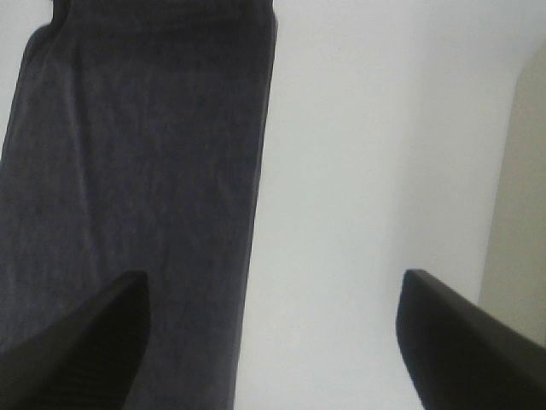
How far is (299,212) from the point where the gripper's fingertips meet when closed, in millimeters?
318

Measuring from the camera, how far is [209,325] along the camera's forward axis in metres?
0.440

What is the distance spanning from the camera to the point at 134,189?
1.530 feet

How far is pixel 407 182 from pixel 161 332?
0.967ft

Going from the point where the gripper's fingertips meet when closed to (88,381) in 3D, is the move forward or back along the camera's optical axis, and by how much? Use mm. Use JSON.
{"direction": "back", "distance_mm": 36}

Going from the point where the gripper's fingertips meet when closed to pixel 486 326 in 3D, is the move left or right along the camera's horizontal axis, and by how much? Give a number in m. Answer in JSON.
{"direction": "right", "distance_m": 0.043}

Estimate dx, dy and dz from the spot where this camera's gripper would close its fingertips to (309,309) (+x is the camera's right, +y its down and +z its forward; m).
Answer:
(0.036, 0.088, 0.307)

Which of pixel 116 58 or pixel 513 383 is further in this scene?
pixel 116 58

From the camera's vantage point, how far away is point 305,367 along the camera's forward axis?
1.386 feet

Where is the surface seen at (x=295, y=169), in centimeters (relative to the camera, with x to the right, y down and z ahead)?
(2.3, -2.2, 44.2)

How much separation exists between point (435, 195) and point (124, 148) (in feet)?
1.084

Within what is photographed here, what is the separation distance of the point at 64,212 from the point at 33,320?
0.391 feet

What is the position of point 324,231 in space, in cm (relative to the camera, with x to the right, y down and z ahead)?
(5.2, 4.2, 43.2)

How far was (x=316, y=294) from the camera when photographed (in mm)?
427

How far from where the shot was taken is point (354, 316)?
16.54 inches

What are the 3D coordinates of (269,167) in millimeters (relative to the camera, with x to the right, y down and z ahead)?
(-4, -24, 446)

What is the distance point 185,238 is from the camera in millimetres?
452

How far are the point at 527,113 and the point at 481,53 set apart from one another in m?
0.073

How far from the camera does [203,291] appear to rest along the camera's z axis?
1.458ft

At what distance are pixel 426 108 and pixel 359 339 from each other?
0.237 m

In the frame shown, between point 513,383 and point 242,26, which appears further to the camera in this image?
point 242,26

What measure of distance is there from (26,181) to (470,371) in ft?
1.672

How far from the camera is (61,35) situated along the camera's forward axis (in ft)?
1.621

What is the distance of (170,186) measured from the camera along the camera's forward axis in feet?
1.511

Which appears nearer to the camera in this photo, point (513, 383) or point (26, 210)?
point (513, 383)
